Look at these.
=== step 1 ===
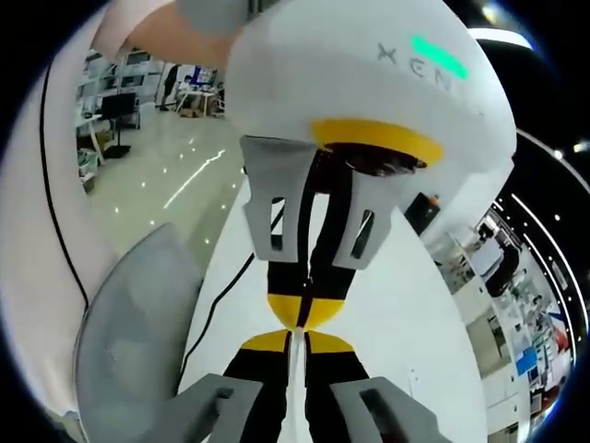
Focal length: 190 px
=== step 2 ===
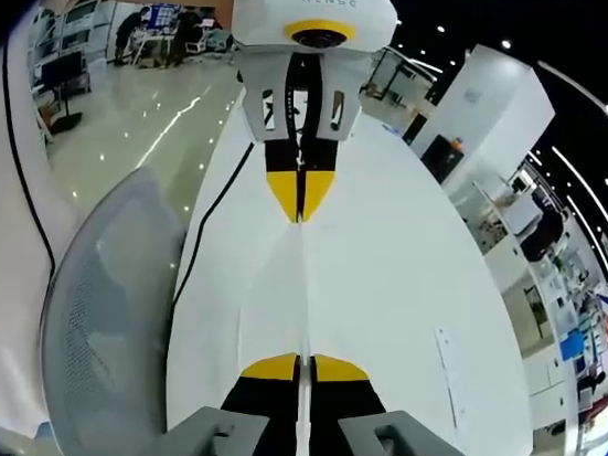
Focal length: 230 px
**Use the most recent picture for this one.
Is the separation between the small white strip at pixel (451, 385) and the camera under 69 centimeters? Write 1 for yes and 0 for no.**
1

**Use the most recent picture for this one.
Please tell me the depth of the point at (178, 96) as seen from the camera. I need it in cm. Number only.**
292.8

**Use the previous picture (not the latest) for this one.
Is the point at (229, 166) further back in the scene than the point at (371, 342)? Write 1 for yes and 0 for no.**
1

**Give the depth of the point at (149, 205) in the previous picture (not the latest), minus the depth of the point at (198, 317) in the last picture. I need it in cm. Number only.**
154.3

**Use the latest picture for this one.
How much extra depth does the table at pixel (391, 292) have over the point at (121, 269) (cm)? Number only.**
25.3

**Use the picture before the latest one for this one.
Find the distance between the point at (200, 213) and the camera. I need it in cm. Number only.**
214.0

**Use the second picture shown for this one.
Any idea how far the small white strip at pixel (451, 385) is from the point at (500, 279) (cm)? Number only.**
201.7

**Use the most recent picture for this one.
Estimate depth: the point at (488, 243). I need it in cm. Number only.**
233.1

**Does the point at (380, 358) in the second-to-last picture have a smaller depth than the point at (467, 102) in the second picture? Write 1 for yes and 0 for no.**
1

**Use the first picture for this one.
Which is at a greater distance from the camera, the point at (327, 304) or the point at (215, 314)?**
point at (215, 314)

